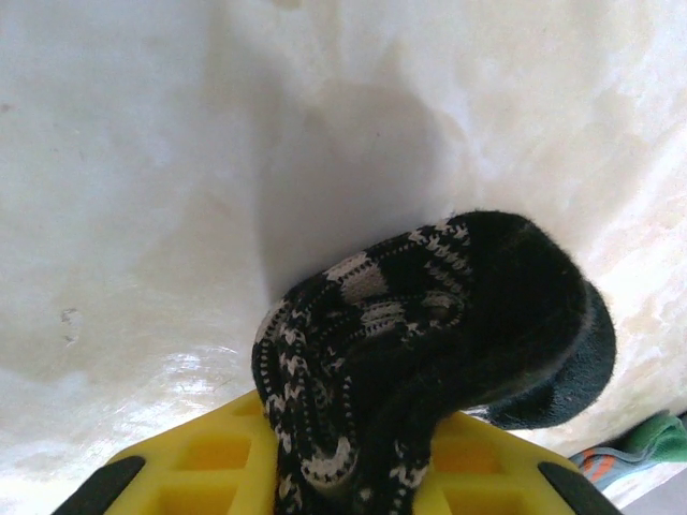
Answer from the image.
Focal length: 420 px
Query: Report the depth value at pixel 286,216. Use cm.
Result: 8.1 cm
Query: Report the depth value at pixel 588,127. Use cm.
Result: 9.5 cm
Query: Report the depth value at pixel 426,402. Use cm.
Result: 6.2 cm
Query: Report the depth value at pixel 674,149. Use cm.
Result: 11.3 cm
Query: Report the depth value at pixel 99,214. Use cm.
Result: 6.7 cm
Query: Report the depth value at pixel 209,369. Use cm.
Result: 9.9 cm
